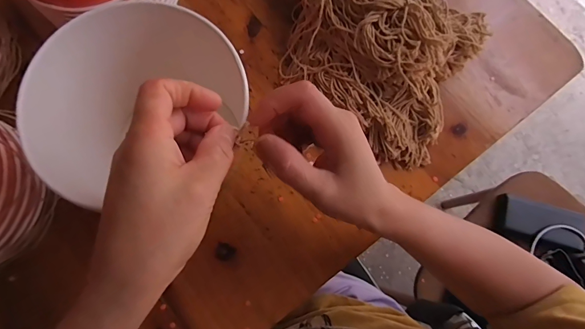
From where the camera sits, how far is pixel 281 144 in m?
0.228

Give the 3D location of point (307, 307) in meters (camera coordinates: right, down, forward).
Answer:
(0.019, 0.191, 0.471)

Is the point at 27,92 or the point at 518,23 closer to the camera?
the point at 27,92

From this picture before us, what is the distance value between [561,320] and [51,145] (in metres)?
0.411

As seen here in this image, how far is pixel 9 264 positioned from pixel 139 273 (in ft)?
0.928

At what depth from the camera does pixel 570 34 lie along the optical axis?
1219mm

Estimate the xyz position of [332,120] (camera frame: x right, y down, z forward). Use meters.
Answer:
(0.026, -0.029, 0.226)

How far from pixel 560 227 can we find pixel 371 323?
1.565 ft

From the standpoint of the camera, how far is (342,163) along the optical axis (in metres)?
0.233

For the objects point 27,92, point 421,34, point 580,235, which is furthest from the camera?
point 580,235

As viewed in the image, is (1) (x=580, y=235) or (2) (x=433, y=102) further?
(1) (x=580, y=235)

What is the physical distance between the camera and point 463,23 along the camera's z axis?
40.3 cm

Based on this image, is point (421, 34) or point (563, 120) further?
point (563, 120)

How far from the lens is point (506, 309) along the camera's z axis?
0.315 meters

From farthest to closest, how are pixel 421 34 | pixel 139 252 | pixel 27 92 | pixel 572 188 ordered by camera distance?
pixel 572 188 > pixel 421 34 > pixel 27 92 > pixel 139 252

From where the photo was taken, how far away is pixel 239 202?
14.72 inches

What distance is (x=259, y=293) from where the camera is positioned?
35.8cm

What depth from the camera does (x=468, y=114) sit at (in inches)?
15.85

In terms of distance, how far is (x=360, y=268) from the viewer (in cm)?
60.9

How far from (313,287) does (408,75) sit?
0.773 feet

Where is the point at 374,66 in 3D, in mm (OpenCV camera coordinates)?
(83, -100, 355)

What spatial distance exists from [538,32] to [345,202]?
1.235 ft

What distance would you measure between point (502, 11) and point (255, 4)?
0.302m
